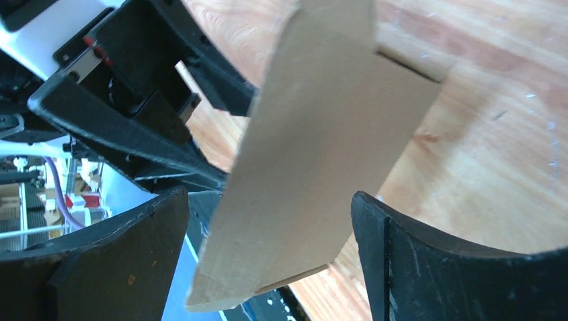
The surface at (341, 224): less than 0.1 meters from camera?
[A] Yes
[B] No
B

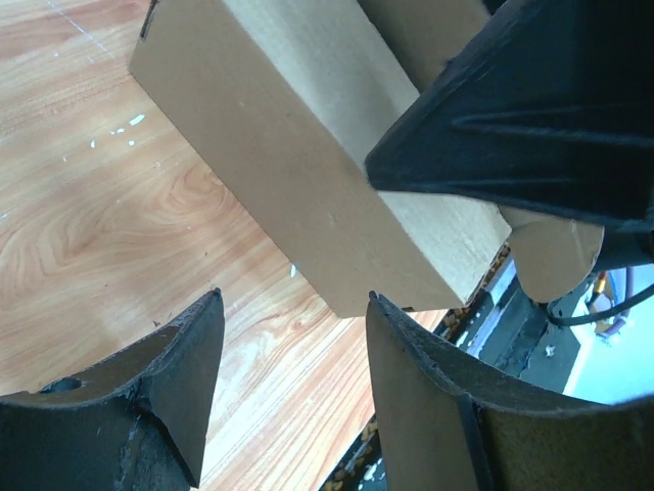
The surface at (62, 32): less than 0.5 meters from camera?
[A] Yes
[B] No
A

